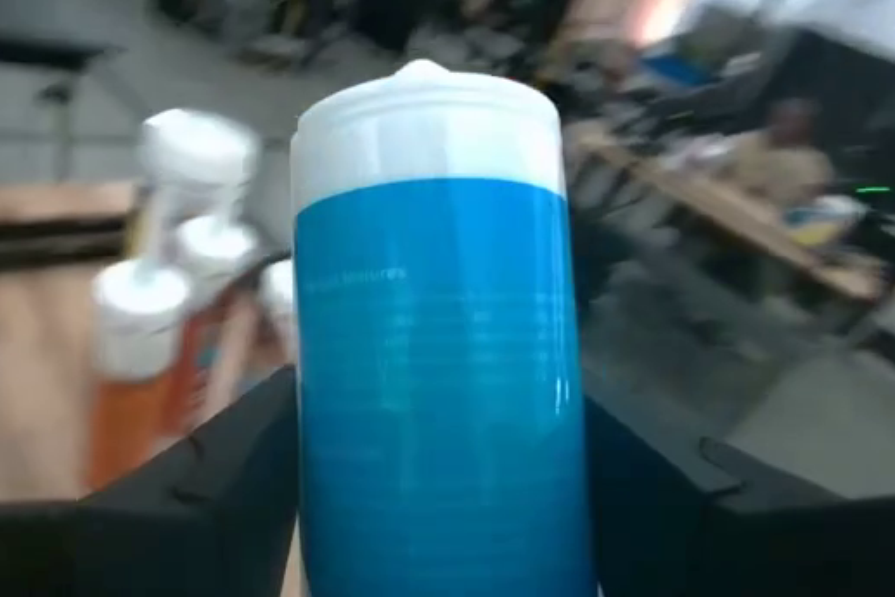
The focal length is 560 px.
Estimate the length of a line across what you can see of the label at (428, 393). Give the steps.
Actual span ≈ 4.3 cm
Edge pixels: (302, 400), (578, 386)
Apparent span = √((578 - 302)² + (400 - 386)²) = 276 px
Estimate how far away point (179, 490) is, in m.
0.060
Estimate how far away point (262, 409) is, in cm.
8.3
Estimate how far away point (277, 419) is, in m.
0.081
